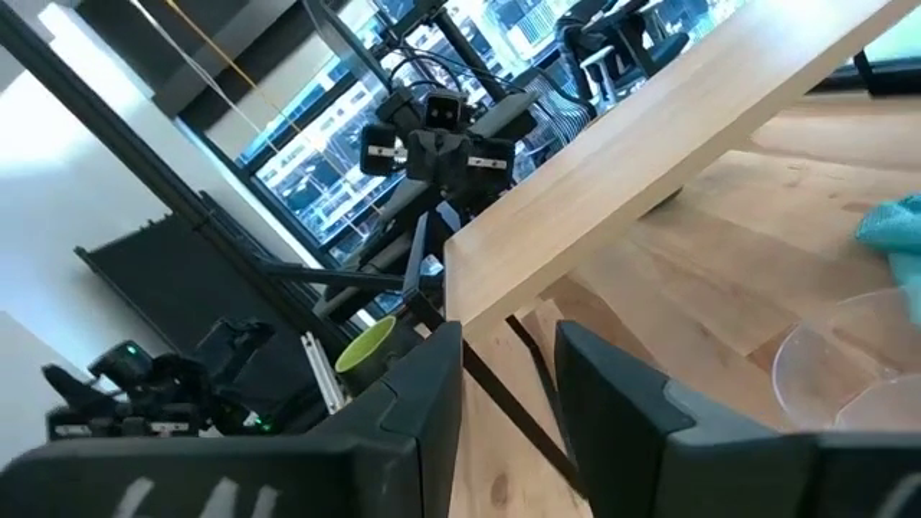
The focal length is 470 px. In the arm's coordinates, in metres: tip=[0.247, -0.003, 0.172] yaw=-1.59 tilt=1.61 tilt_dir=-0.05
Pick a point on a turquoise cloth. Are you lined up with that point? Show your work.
Turquoise cloth: pixel (890, 223)
Where the gripper would land if lowered straight down: below the image
Gap right in the image: about 0.178 m
Gap up in the image: about 0.170 m
Image right, in the arm's axes = (cos(yaw), sin(yaw)) = (cos(-1.59), sin(-1.59)) = (-0.019, -1.000)
Image up, in the arm's axes = (-sin(yaw), cos(yaw)) = (1.000, -0.019)
Move = gap right * image right + gap up * image up = 0.178 * (-0.019, -1.000) + 0.170 * (1.000, -0.019) = (0.167, -0.181) m
Target = tip + move = (0.247, -0.003) + (0.167, -0.181) = (0.414, -0.184) m
Length of the move = sqrt(0.167^2 + (-0.181)^2) = 0.246 m
Lined up (within 0.02 m)? 0.246 >= 0.02, so no
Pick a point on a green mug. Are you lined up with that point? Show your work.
Green mug: pixel (389, 338)
Where the gripper would land if lowered straight down: below the image
Gap right in the image: about -0.185 m
Gap up in the image: about 0.341 m
Image right, in the arm's axes = (cos(yaw), sin(yaw)) = (cos(-1.59), sin(-1.59)) = (-0.019, -1.000)
Image up, in the arm's axes = (-sin(yaw), cos(yaw)) = (1.000, -0.019)
Move = gap right * image right + gap up * image up = -0.185 * (-0.019, -1.000) + 0.341 * (1.000, -0.019) = (0.345, 0.179) m
Target = tip + move = (0.247, -0.003) + (0.345, 0.179) = (0.592, 0.176) m
Length of the move = sqrt(0.345^2 + 0.179^2) = 0.389 m
Lined up (within 0.02 m)? 0.389 >= 0.02, so no
